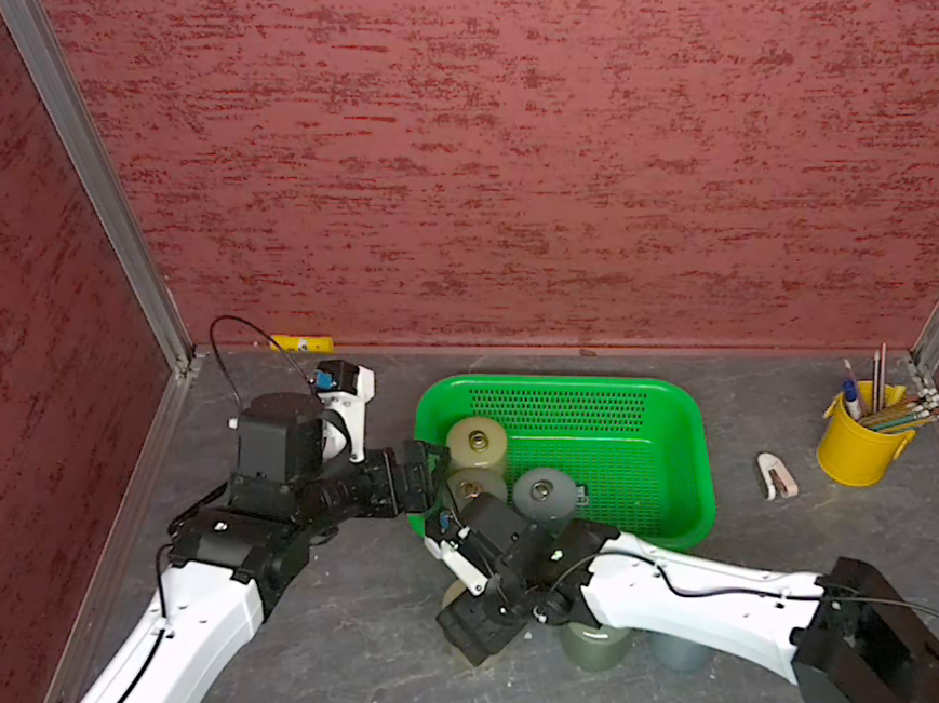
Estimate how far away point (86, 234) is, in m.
1.018
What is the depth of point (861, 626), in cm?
55.1
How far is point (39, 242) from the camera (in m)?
0.920
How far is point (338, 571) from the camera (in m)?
0.995
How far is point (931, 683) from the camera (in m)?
0.520
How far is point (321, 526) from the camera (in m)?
0.664
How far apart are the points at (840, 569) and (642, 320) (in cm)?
75.0
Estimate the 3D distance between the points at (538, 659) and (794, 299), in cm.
67.1
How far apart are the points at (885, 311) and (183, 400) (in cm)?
109.4
